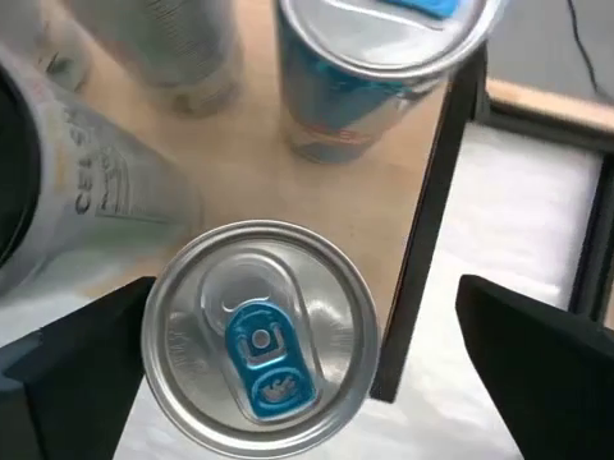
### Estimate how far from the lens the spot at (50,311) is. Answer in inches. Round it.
14 in

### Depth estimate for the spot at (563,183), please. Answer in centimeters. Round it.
39 cm

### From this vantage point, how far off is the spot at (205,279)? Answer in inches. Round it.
4 in

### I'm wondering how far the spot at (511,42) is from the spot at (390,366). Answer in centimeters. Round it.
132 cm

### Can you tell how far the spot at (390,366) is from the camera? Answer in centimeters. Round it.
19 cm

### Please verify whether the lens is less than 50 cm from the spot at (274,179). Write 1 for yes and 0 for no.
1

